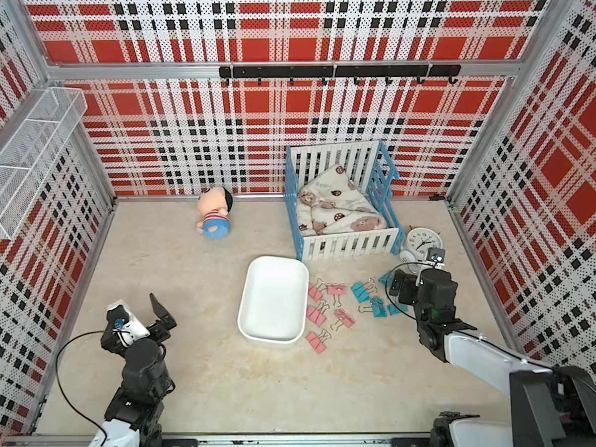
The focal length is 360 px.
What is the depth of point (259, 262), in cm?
99.5
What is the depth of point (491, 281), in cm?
108.4
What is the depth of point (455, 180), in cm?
122.3
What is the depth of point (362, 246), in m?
1.049
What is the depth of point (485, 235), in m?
1.117
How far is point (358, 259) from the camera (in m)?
1.078
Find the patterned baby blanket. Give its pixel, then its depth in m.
(330, 204), 1.192 m
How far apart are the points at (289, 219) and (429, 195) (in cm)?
50.9
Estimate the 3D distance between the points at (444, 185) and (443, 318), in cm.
68.2
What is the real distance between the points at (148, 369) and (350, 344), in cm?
52.2
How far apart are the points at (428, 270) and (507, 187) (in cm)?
48.1
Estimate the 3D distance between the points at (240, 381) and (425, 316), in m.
0.441
